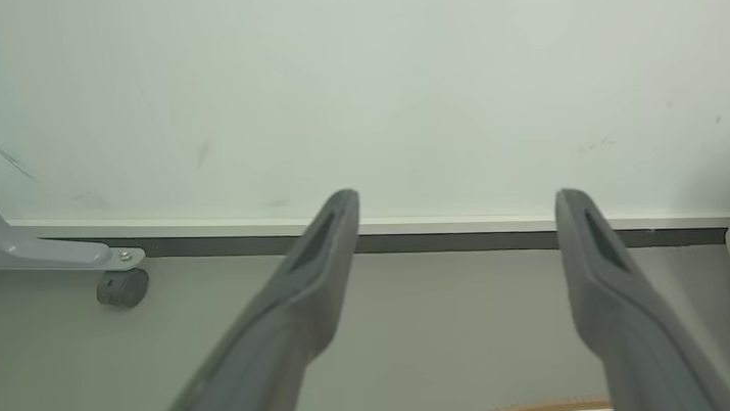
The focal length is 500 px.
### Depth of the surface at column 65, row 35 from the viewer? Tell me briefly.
The surface at column 65, row 35 has a depth from the camera of 0.65 meters.

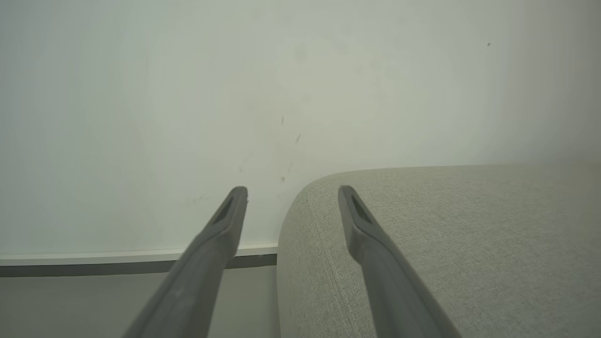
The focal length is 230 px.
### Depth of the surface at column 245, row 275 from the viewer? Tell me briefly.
The surface at column 245, row 275 has a depth from the camera of 0.56 meters.

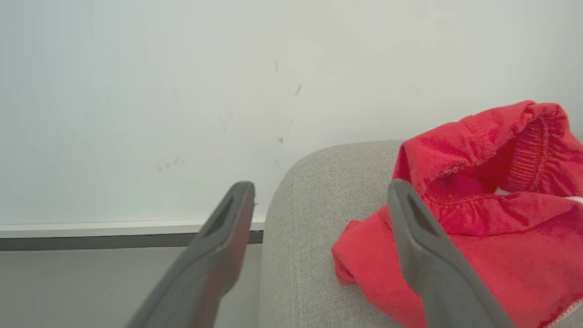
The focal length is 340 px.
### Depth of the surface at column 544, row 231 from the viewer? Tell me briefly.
The surface at column 544, row 231 has a depth from the camera of 0.16 meters.

